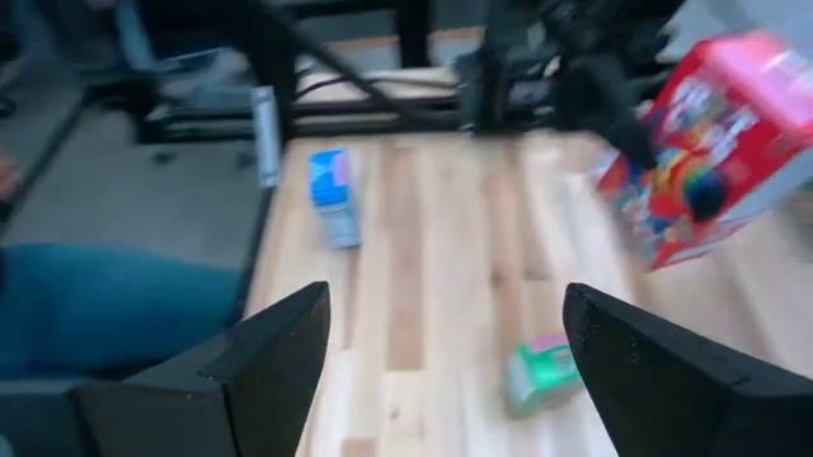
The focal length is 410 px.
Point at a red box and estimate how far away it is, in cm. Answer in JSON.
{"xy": [729, 116], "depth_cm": 19.4}
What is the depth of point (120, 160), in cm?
199.4
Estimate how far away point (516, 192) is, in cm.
62.9
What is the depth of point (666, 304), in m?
0.511
